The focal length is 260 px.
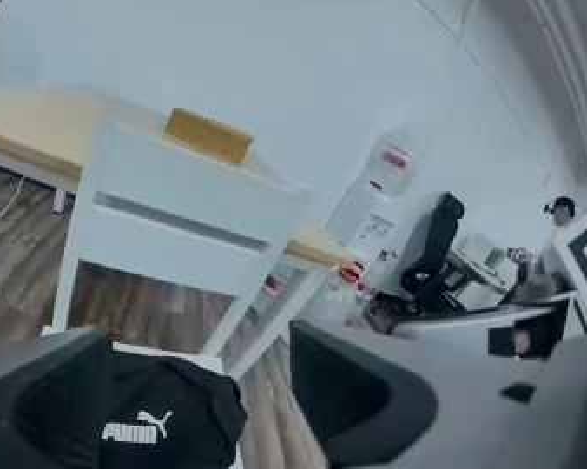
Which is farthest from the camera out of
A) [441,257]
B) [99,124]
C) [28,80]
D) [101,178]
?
[441,257]

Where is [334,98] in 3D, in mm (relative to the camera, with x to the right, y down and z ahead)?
(300, -853, 1601)

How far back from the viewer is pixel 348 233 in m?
1.890

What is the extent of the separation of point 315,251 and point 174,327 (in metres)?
0.892

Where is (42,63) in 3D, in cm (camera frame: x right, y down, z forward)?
(-138.9, -99.4, 84.7)

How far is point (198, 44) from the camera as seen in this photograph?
1.165 meters

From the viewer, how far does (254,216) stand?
0.452 meters

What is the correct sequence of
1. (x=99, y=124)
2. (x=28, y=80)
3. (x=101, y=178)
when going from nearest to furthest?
(x=99, y=124) < (x=101, y=178) < (x=28, y=80)

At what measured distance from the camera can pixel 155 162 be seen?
12.87 inches

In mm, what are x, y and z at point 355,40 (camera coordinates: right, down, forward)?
(468, -1186, 1460)

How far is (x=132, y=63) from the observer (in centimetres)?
107.9

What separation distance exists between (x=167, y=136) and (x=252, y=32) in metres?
0.960

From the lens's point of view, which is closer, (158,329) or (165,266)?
(165,266)

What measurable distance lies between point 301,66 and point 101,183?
4.945 feet

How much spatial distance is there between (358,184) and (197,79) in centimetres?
129.0

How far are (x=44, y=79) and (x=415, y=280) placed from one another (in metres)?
3.174

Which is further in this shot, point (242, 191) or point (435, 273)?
point (435, 273)

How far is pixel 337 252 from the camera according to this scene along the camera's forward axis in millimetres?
641

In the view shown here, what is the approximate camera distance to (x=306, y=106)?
61.71 inches

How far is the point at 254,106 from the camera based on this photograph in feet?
4.786

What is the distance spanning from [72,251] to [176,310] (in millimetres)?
984

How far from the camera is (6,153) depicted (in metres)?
0.262

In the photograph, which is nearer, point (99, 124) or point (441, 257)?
point (99, 124)
